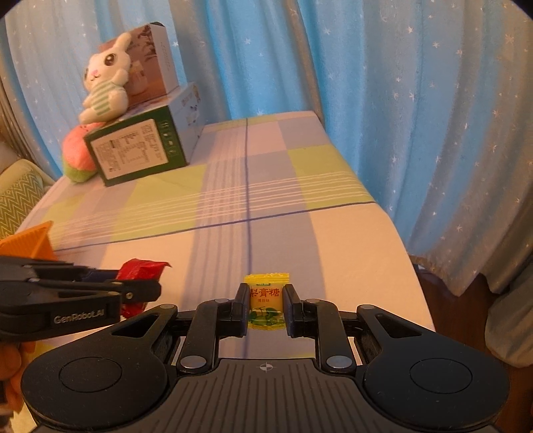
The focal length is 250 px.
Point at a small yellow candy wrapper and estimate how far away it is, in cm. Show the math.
Location: (266, 301)
Edge pixels: (266, 273), (266, 330)
Span in pixels = 330 - 273 = 57 px
Real span ≈ 3.2 cm
Distance from the camera = focal length × real span / span in pixels = 250 × 3.2 / 57 = 14.0 cm
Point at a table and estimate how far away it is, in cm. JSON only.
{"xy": [350, 240], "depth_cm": 26.9}
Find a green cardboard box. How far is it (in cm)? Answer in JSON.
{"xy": [140, 152], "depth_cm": 41.5}
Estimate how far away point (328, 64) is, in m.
0.525
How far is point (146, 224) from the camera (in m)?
0.341
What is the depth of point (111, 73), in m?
0.339
